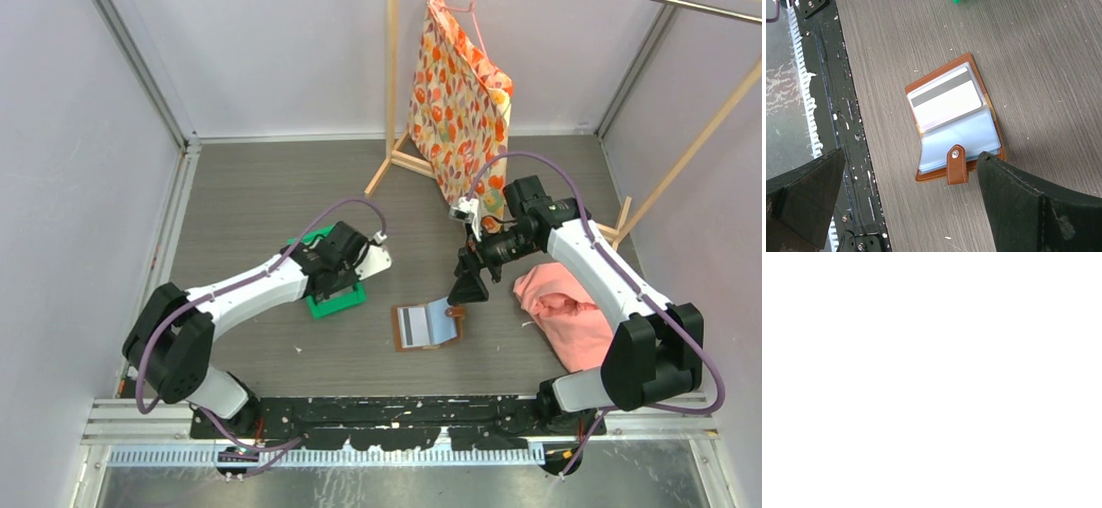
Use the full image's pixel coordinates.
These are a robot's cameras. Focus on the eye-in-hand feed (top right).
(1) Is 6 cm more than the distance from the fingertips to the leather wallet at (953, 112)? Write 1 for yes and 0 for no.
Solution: 0
